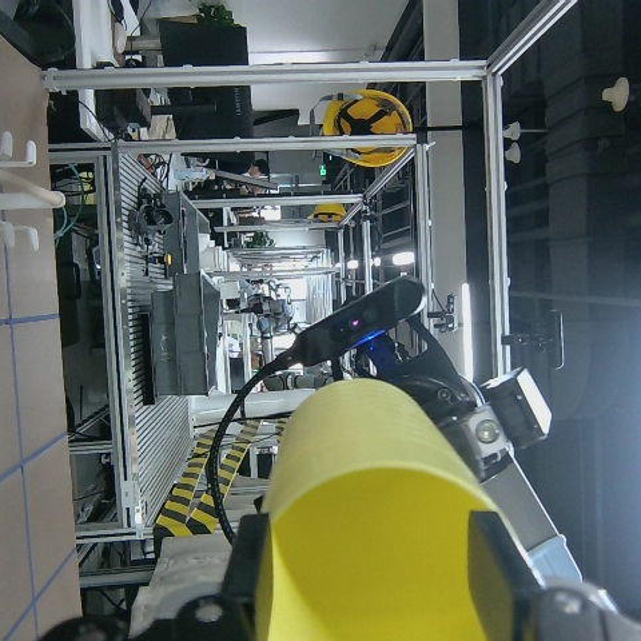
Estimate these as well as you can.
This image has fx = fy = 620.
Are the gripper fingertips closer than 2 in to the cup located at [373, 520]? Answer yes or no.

yes

